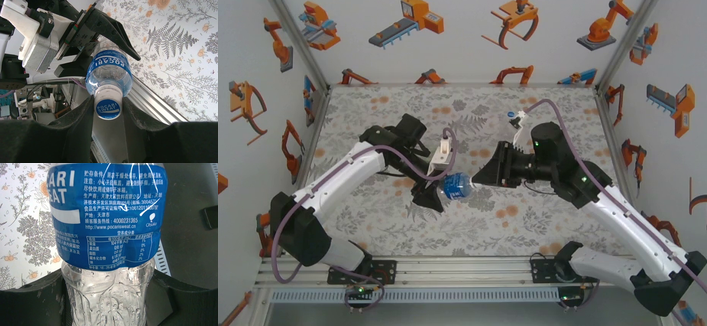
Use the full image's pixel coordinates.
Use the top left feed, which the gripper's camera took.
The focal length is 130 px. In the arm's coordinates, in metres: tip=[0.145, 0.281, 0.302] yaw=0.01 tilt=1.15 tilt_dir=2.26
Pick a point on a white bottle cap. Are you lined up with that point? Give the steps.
White bottle cap: at (108, 107)
Where the gripper would land if lowered vertically: (208, 84)
Offset right in the picture: about 0.013 m (measured in the arm's xy plane; from this camera angle, the point appears left of the landing spot)
Offset up in the picture: about -0.005 m
Picture right, in the arm's axes = (cos(yaw), sin(yaw)) = (cos(0.01), sin(0.01)) = (1.000, 0.010)
Picture up, in the arm's axes = (-sin(yaw), cos(yaw)) = (-0.010, 1.000)
Move = offset right * picture right + offset up * picture up = 0.013 * (1.000, 0.010) + (-0.005) * (-0.010, 1.000) = (0.013, -0.005) m
New position = tip + move = (0.145, 0.281) + (0.013, -0.005) = (0.158, 0.276) m
Distance to move = sqrt(0.013^2 + (-0.005)^2) = 0.014 m
Lined up (within 0.02 m)? 0.014 < 0.02, so yes
